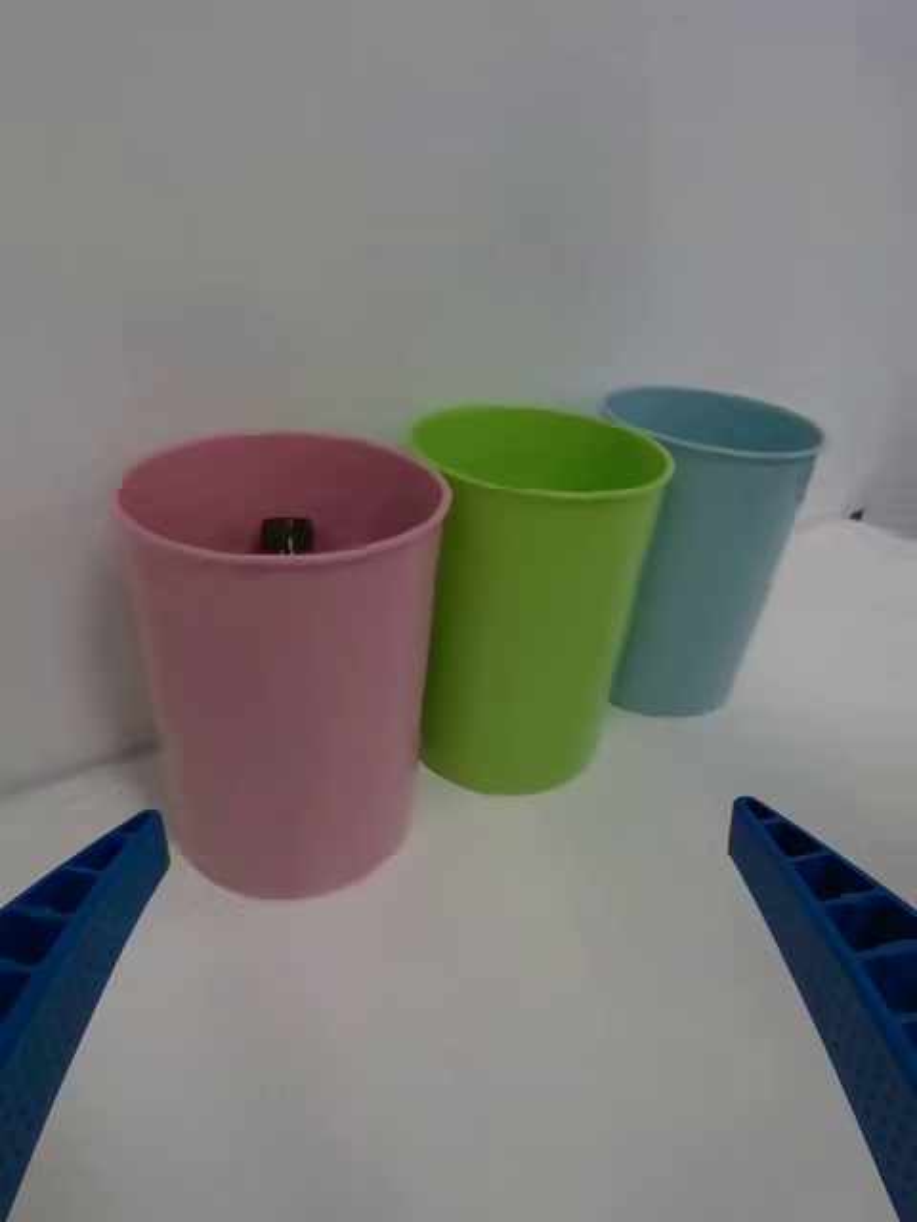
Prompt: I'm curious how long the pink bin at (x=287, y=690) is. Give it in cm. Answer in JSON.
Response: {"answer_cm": 26.7}

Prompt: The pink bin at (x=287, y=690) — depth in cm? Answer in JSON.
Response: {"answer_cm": 34.9}

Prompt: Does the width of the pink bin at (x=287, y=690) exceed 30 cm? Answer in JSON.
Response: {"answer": false}

